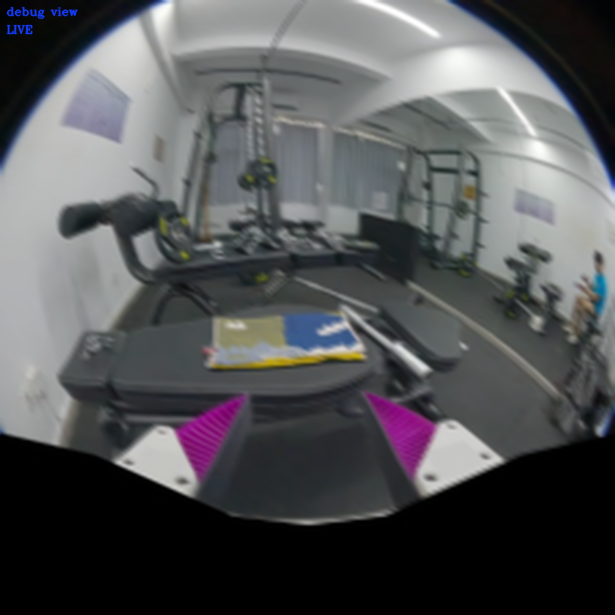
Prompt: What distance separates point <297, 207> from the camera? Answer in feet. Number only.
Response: 16.1

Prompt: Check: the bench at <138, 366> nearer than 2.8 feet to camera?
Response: Yep.

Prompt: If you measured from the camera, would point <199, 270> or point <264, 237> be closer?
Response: point <199, 270>

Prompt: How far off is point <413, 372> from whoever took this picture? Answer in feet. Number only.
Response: 1.9

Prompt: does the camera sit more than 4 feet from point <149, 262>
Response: Yep.

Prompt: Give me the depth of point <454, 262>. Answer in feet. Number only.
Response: 12.1

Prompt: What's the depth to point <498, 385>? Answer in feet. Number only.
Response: 3.9

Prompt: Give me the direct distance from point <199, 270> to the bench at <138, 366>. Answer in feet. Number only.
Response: 2.0

